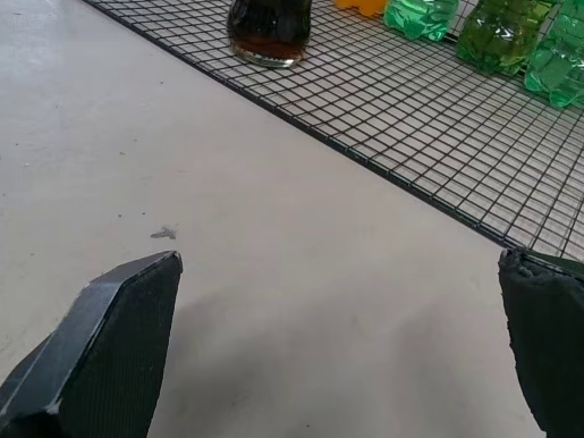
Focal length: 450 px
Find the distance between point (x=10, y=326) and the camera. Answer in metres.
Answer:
0.122 m
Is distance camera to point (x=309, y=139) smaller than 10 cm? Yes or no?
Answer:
No
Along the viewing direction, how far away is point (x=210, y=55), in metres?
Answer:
0.289 m
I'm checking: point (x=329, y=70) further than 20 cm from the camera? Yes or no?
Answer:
Yes
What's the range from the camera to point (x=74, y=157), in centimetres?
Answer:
18.2 cm
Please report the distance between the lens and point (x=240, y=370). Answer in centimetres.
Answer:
12.6 cm
